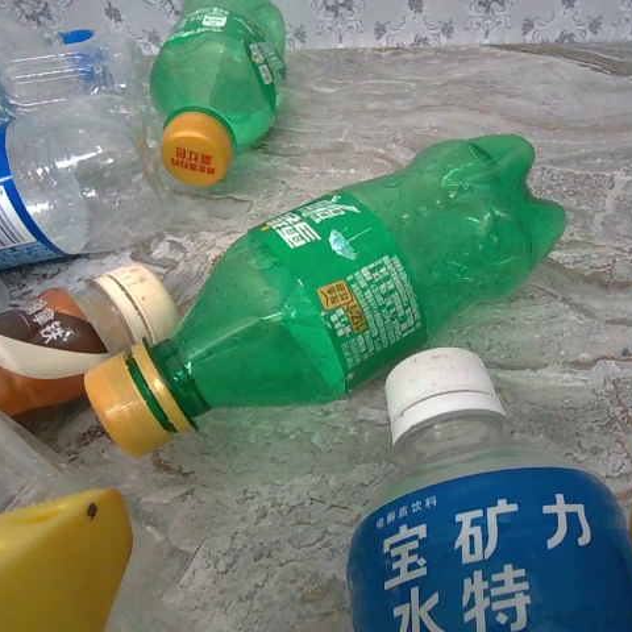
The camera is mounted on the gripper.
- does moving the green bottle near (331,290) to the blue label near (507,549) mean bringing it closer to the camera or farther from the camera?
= closer
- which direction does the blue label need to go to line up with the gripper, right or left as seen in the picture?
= left
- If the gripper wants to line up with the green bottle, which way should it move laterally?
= left
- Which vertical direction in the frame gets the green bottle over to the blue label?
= down
